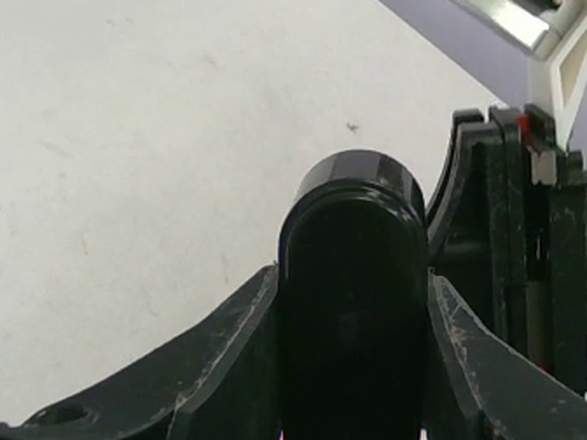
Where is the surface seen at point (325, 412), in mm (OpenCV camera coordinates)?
(6, 37, 131)

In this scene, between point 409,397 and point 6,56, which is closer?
point 409,397

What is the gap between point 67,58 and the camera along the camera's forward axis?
1.911 feet

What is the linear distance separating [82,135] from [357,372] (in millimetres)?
463

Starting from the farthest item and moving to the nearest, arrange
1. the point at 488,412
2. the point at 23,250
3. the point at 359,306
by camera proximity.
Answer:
the point at 23,250 → the point at 359,306 → the point at 488,412

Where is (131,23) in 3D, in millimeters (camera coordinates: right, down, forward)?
(-141, -174, 625)

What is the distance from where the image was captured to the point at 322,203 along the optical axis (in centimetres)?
11.8

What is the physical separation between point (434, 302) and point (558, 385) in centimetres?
3.6

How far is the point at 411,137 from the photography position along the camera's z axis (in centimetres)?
65.7

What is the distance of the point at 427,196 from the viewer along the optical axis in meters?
0.62

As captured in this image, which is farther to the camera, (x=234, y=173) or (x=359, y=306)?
(x=234, y=173)

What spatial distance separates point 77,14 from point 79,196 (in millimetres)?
187

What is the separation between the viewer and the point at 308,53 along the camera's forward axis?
2.219 feet

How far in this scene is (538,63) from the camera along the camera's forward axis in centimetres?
20.5

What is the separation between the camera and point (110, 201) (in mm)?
523

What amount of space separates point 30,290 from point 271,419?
37.9 centimetres

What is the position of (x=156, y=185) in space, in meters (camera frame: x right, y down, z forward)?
(-0.103, -0.026, 0.542)

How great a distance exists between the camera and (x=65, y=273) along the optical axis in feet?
1.58

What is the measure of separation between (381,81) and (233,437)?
2.035ft

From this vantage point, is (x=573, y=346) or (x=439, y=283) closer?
(x=439, y=283)

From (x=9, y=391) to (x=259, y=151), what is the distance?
0.27 m

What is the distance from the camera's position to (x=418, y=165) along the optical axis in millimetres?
639

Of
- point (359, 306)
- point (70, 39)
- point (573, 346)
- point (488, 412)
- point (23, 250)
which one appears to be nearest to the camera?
point (488, 412)
